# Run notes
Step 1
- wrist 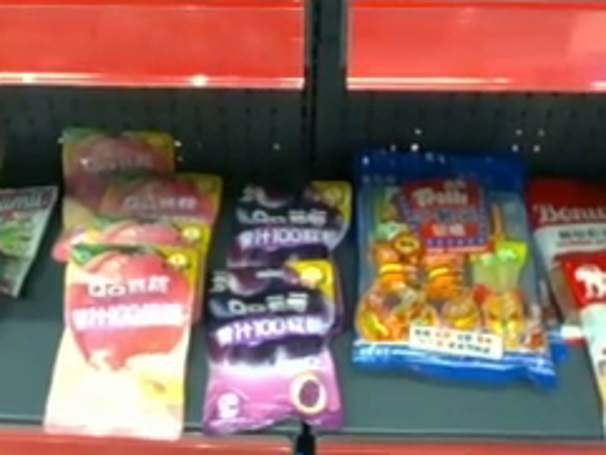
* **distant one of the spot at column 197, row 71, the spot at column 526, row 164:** the spot at column 526, row 164
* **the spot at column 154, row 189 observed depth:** 78 cm
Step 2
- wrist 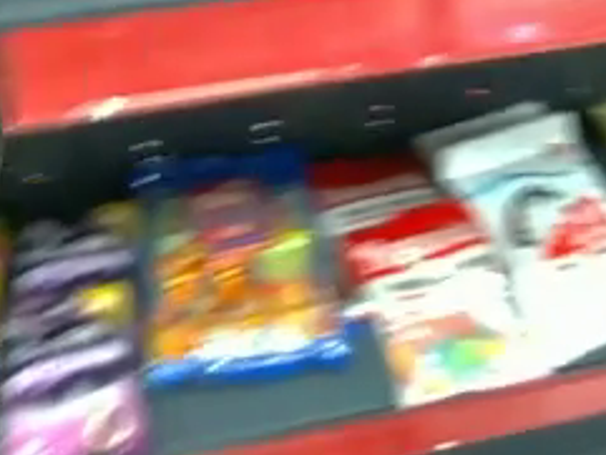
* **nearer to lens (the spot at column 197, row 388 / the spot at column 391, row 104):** the spot at column 197, row 388
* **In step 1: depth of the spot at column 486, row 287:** 70 cm
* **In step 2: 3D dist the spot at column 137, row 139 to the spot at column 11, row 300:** 18 cm
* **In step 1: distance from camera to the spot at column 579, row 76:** 36 cm
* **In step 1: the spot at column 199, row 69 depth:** 36 cm
